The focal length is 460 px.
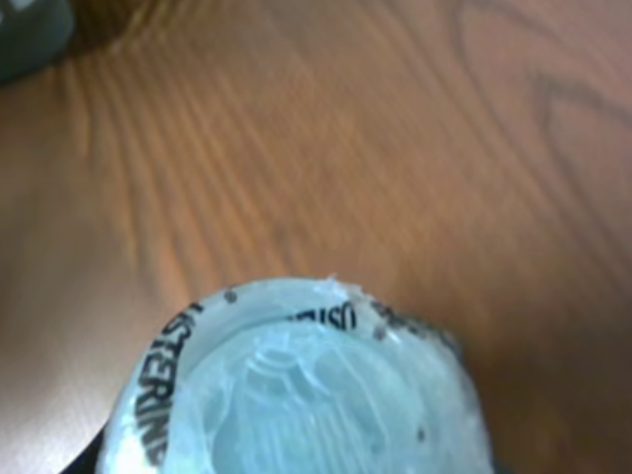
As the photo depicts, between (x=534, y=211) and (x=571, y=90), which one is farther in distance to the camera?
(x=571, y=90)

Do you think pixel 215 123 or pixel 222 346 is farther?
pixel 215 123

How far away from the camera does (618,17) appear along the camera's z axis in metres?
0.307

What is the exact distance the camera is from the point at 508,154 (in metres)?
0.263

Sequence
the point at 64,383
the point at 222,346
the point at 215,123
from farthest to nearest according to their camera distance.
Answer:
the point at 215,123, the point at 64,383, the point at 222,346

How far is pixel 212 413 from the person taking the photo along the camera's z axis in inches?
2.74

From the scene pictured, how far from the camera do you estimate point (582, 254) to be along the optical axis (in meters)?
0.243

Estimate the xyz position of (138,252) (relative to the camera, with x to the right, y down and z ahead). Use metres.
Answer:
(-0.090, 0.008, 0.225)

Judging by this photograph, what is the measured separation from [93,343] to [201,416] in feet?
0.541

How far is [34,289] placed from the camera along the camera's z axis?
0.700 ft

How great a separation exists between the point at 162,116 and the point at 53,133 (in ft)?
0.209

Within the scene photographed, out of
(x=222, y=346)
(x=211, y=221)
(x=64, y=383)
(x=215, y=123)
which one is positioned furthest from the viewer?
(x=215, y=123)

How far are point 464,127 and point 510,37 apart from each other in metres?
0.076

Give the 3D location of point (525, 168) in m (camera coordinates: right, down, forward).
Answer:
(0.111, -0.037, 0.260)

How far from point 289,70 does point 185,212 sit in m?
0.109

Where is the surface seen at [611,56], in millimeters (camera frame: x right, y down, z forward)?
(175, -108, 295)

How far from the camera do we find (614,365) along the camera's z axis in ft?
0.734

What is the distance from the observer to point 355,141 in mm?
259

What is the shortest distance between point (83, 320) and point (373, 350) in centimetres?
18.0

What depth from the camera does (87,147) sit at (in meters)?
0.246

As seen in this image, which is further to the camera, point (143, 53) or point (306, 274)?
point (143, 53)

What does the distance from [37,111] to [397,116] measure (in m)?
0.210

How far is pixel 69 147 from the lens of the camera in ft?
0.803
